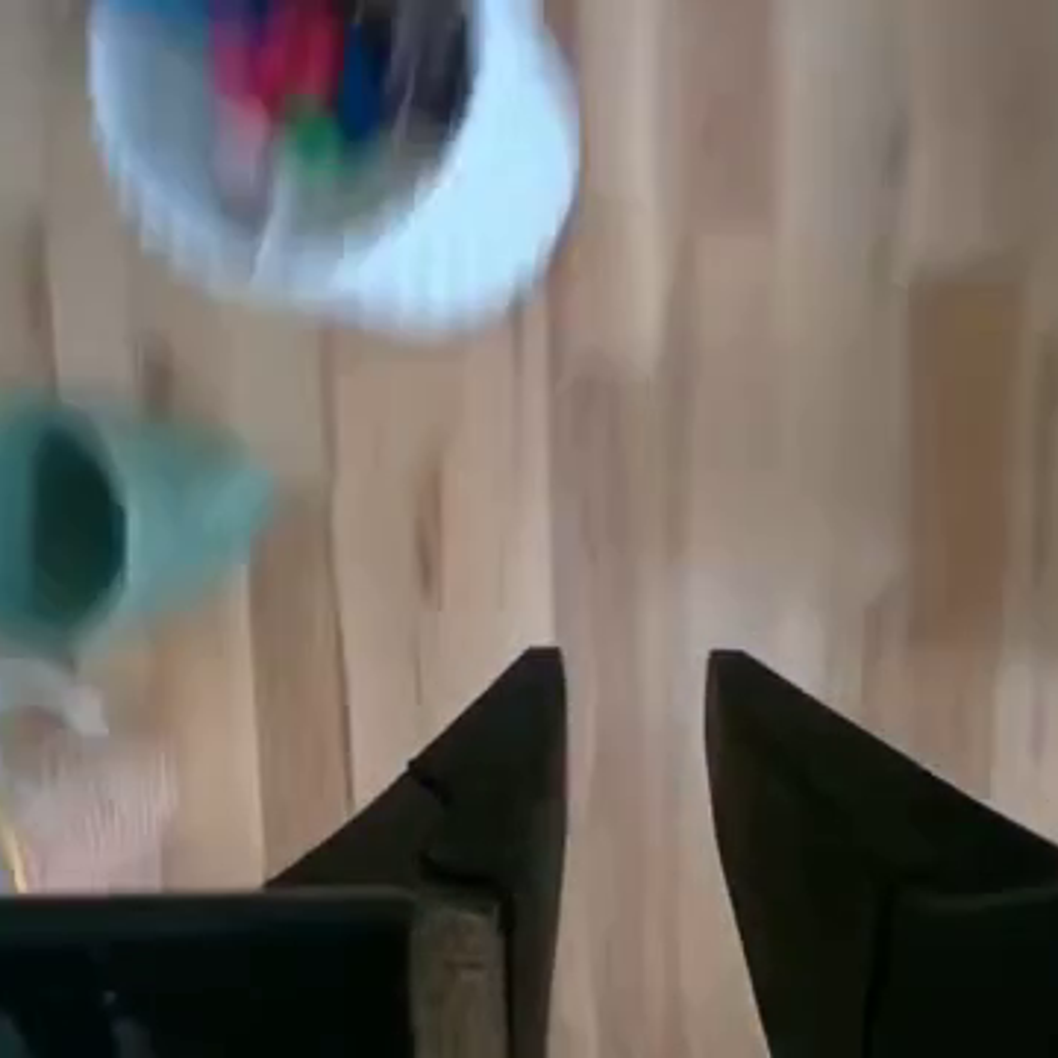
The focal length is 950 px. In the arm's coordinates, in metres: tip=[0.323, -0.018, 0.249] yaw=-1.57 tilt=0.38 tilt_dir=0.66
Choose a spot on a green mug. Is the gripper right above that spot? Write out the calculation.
Green mug: at (45, 480)
Where the gripper would land: (740, 541)
Gap right in the picture ≈ -0.264 m
Gap up in the picture ≈ 0.022 m
Picture right, in the arm's axes = (cos(yaw), sin(yaw)) = (cos(-1.57), sin(-1.57)) = (0.001, -1.000)
Picture up, in the arm's axes = (-sin(yaw), cos(yaw)) = (1.000, 0.001)
Move = gap right · picture right + gap up · picture up = -0.264 · (0.001, -1.000) + 0.022 · (1.000, 0.001) = (0.022, 0.264) m
New position = tip + move = (0.323, -0.018) + (0.022, 0.264) = (0.345, 0.246) m
Length of the move = √(0.022² + 0.264²) = 0.265 m
Lined up (within 0.02 m)? 0.265 ≥ 0.02, so no
